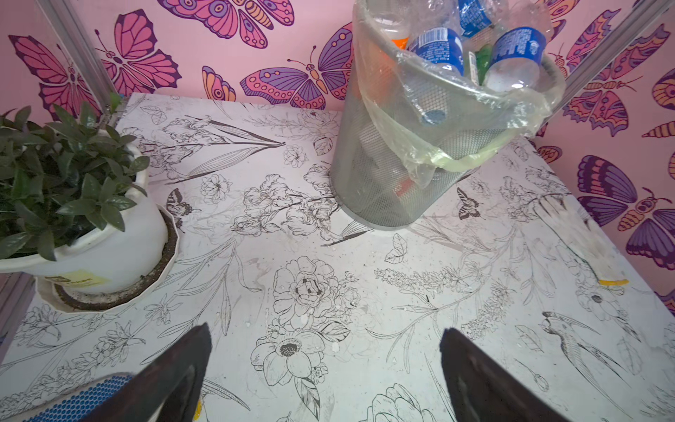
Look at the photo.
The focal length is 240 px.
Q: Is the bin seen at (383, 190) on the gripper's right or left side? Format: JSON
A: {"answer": "right"}
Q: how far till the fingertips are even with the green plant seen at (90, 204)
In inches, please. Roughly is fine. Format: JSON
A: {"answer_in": 5}
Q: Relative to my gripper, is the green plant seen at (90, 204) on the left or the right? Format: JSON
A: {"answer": "left"}
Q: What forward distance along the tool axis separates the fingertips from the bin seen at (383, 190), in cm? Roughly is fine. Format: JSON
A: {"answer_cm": 29}
